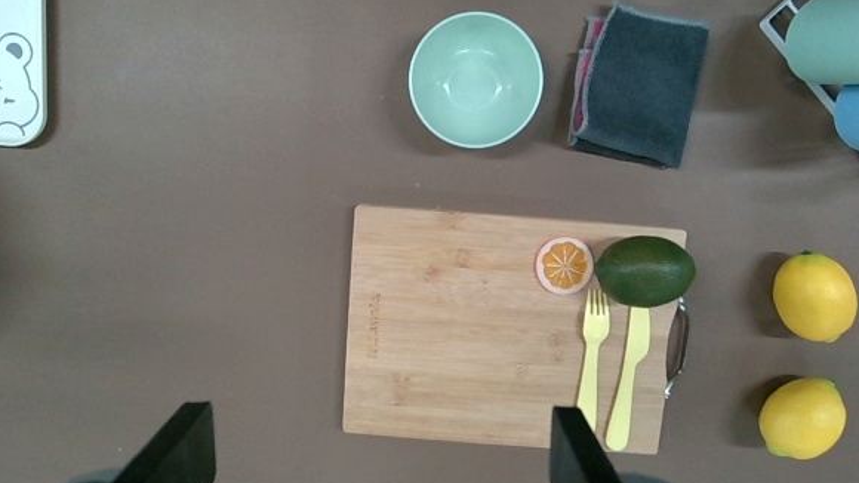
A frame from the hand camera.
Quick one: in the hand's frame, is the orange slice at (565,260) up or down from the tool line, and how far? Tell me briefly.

Shift 3.5 centimeters down.

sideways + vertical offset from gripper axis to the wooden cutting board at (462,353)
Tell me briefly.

You'd move 5.2 centimeters to the right and 13.3 centimeters down.

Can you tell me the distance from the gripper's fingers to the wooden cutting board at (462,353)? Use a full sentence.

The wooden cutting board at (462,353) is located 43.3 centimeters from the end effector's fingertips.

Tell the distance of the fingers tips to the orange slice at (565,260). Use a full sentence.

The orange slice at (565,260) is located 43.1 centimeters from the end effector's fingertips.

